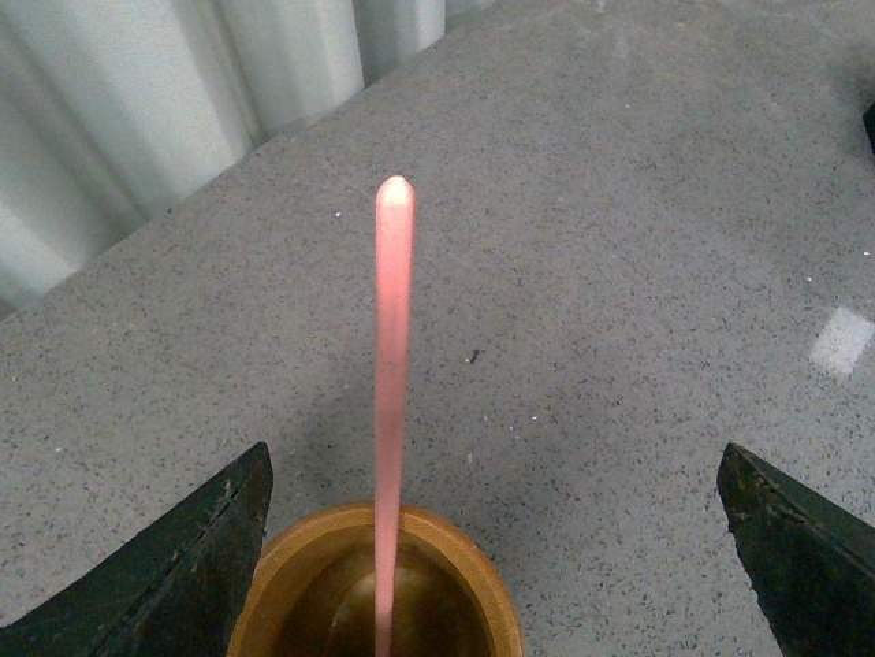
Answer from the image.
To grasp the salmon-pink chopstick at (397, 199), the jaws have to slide left.
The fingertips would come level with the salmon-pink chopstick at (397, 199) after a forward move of 0.03 m.
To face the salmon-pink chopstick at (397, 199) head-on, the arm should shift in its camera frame up.
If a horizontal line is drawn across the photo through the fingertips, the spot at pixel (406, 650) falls below it.
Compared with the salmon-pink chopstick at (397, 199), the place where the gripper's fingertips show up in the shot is lower.
